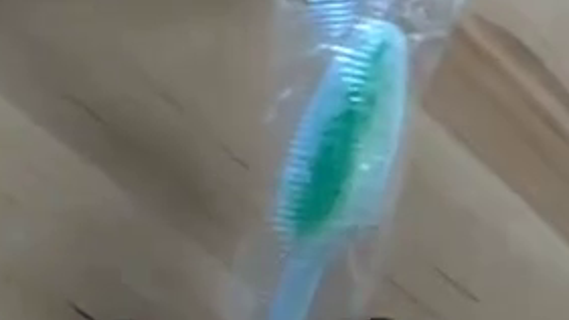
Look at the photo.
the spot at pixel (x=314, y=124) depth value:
11 cm.
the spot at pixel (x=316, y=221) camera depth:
10 cm.
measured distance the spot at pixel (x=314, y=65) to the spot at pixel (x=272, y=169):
2 cm.
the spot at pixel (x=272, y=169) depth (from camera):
10 cm.
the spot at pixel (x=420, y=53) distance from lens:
11 cm.
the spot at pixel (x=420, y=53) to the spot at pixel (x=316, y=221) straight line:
3 cm.
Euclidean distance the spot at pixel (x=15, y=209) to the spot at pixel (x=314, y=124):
5 cm.
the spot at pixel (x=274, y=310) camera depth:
10 cm.
